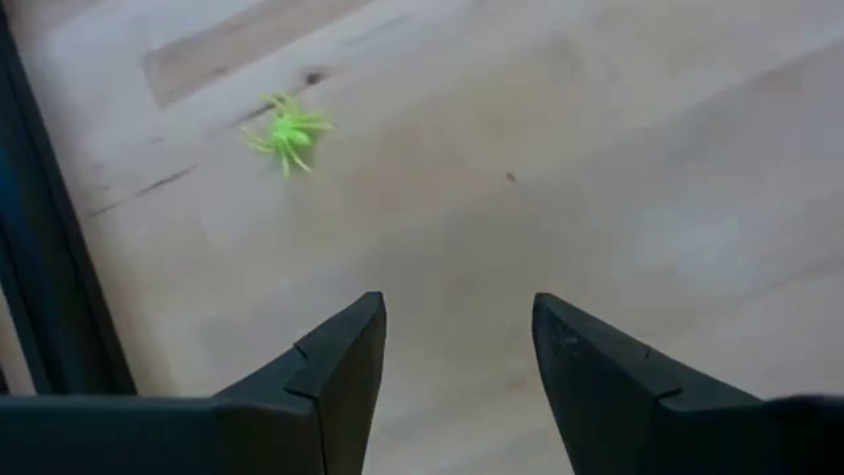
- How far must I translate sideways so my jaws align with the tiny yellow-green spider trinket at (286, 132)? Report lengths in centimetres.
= left: 6.4
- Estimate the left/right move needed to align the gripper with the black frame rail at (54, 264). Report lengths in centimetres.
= left: 15.8
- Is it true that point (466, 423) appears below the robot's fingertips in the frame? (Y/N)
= Y.
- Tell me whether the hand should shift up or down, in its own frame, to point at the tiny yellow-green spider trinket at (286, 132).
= up
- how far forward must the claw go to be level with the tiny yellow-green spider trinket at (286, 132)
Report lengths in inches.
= 2.8
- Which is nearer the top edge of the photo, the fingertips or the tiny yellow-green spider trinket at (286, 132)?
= The tiny yellow-green spider trinket at (286, 132).
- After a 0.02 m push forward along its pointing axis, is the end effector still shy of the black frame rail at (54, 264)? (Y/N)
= Y.
